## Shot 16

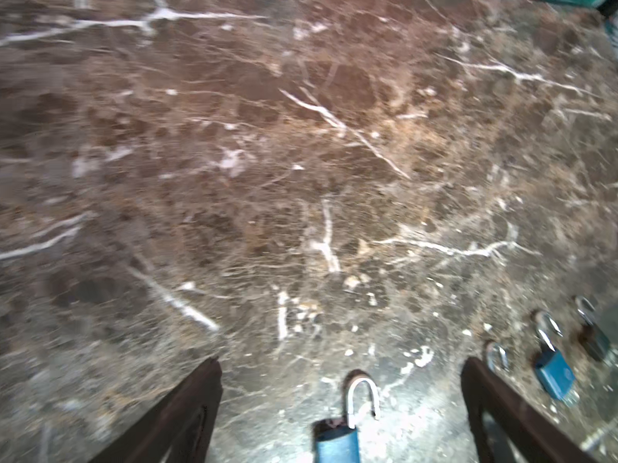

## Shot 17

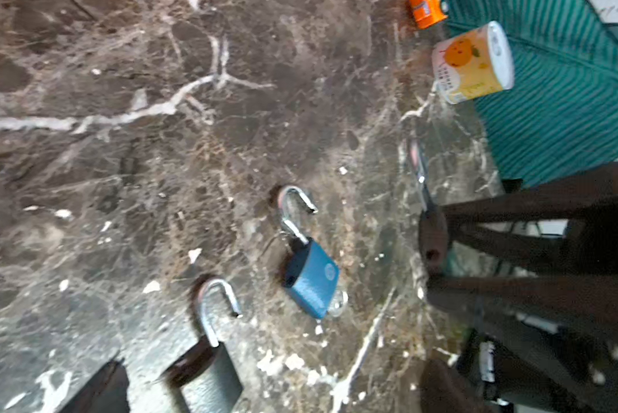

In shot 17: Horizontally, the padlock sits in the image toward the left.
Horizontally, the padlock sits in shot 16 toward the right.
